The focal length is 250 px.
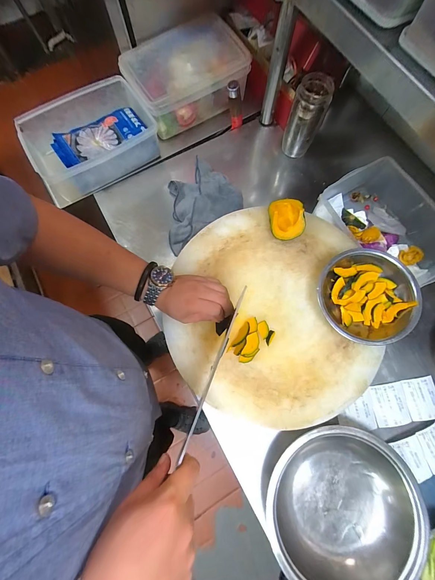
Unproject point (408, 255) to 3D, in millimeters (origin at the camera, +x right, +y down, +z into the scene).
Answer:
(428, -76, 557)

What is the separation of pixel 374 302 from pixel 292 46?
0.528 meters

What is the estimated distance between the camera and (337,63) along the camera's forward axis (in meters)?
0.574

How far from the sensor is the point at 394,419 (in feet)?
1.620

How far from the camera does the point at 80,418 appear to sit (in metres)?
0.220

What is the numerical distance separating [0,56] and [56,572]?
207.6cm

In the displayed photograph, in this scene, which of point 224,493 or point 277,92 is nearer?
point 277,92

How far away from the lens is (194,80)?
0.545 m

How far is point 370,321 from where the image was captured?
445 millimetres

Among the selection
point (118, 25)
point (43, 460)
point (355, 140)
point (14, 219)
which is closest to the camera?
point (43, 460)

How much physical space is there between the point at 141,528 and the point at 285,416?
0.278 m

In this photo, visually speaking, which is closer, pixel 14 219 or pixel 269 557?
pixel 14 219

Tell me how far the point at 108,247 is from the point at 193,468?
0.306 meters

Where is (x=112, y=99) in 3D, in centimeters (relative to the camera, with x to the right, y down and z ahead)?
(-25.0, -45.3, 59.3)

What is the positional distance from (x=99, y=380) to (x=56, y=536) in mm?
117

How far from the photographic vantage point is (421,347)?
0.532 meters

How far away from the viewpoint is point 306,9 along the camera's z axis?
0.414m

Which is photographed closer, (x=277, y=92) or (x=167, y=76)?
(x=167, y=76)

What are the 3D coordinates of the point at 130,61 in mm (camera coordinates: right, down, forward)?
(-191, -500, 546)

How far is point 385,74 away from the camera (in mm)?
576

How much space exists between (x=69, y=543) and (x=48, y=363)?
0.441 feet

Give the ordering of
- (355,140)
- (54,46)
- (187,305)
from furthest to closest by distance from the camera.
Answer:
(54,46) → (355,140) → (187,305)

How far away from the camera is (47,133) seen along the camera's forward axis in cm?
59.3
